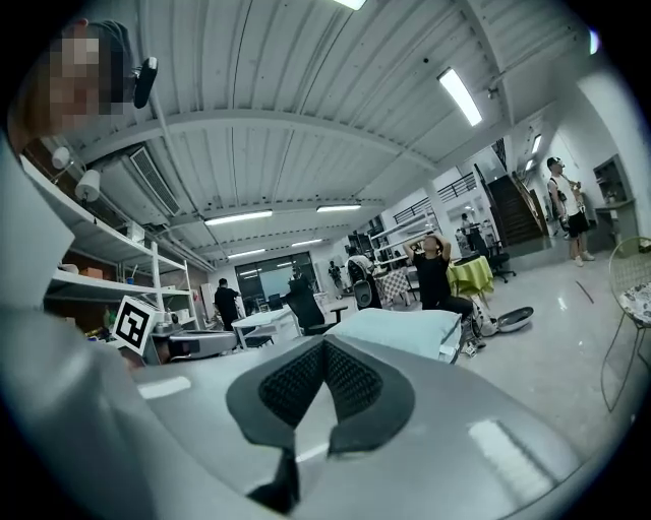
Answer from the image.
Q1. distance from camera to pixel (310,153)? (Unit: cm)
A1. approx. 204.3 centimeters

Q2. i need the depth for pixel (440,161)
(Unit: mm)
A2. approx. 2725 millimeters

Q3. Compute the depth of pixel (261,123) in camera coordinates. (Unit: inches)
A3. approx. 46.2 inches

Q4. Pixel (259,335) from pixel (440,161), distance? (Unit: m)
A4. approx. 5.097 meters

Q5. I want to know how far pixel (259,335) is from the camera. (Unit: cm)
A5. approx. 203.9 centimeters

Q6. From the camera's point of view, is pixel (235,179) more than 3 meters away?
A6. no

